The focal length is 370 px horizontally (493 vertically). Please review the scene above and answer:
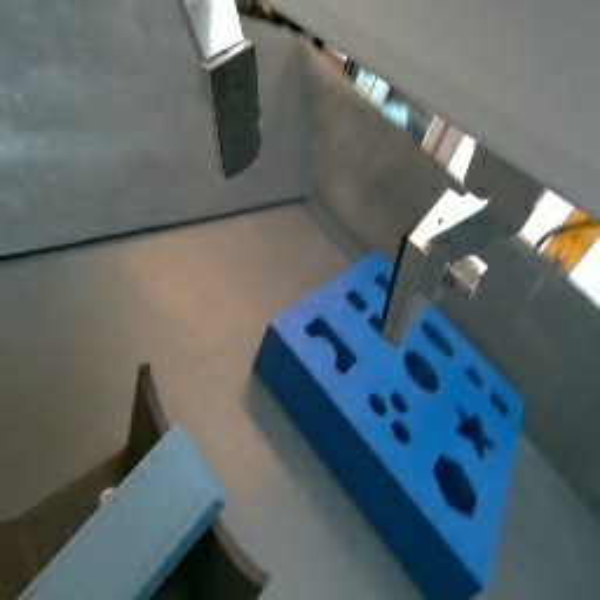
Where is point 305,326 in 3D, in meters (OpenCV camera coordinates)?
(0.012, 0.020, 0.354)

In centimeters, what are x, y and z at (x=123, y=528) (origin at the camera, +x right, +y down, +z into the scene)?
(-8.6, 8.7, 18.3)

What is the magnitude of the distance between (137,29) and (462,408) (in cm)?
47.2

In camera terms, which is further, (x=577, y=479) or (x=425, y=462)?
(x=577, y=479)

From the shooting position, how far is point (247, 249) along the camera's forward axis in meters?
0.475

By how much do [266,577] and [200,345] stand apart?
0.197 m

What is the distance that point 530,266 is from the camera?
0.470 m

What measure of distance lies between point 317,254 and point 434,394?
233mm

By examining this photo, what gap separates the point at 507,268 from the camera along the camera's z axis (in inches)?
19.05

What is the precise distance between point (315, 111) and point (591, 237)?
1.375 ft

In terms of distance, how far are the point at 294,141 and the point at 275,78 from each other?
7.7cm

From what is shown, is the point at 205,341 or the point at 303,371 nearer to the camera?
the point at 303,371

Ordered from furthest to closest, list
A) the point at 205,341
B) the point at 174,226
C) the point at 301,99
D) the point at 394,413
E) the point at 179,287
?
the point at 301,99, the point at 174,226, the point at 179,287, the point at 205,341, the point at 394,413

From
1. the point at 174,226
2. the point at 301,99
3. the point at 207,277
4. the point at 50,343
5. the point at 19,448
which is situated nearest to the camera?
the point at 19,448

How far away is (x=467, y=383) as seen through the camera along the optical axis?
40.8cm

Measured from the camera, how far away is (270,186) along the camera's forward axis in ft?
1.833

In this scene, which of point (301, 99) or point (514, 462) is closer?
point (514, 462)

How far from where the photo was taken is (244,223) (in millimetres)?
506

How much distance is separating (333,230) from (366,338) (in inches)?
9.69

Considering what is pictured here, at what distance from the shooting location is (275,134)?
1.863 ft

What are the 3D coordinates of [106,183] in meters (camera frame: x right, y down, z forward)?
(-0.194, -0.091, 0.379)

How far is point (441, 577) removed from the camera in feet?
0.929

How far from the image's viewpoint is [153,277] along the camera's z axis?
38.0 cm
